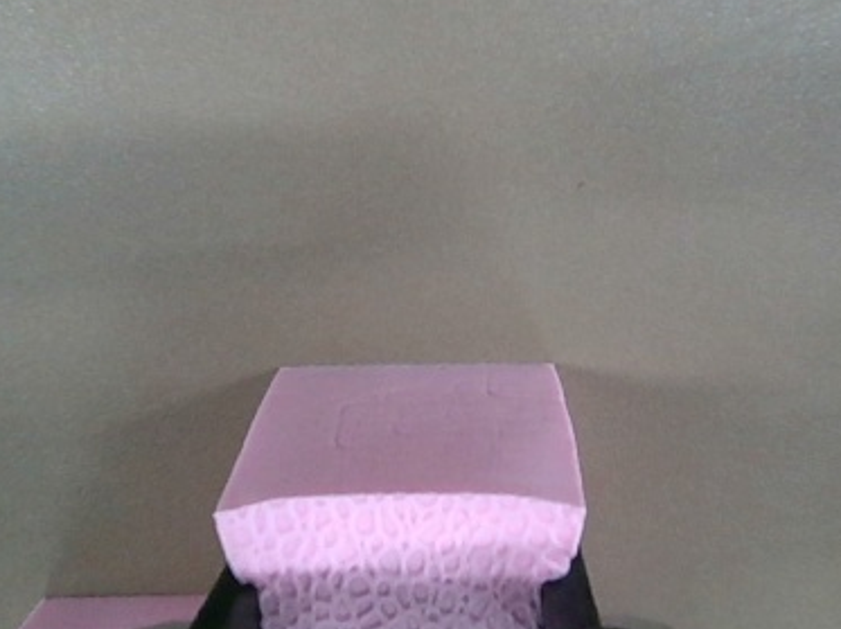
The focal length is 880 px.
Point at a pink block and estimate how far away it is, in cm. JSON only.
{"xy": [402, 506], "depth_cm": 13.3}
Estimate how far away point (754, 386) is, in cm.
19.4
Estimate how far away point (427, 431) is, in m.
0.156
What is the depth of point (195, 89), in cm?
17.9
